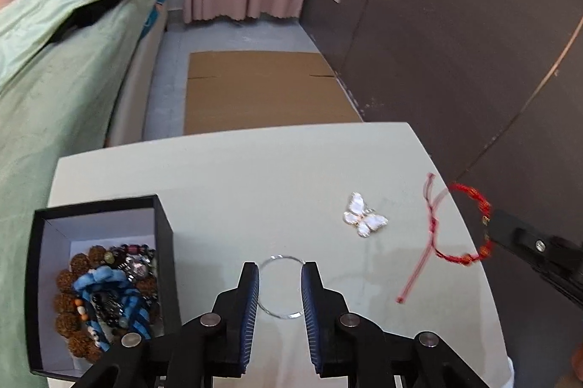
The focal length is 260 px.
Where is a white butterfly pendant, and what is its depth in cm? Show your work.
Position in the image: (363, 216)
Edge pixels: (347, 204), (377, 230)
Apparent size = sqrt((377 - 347)^2 + (230 - 204)^2) = 40 px
True size ≈ 3.7 cm
Distance from the camera = focal length * true size / apparent size = 260 * 3.7 / 40 = 24.1 cm
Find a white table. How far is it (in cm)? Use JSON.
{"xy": [234, 180], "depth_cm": 23.5}
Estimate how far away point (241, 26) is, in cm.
129.4
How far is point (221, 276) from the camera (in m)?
0.192
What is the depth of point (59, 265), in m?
0.148
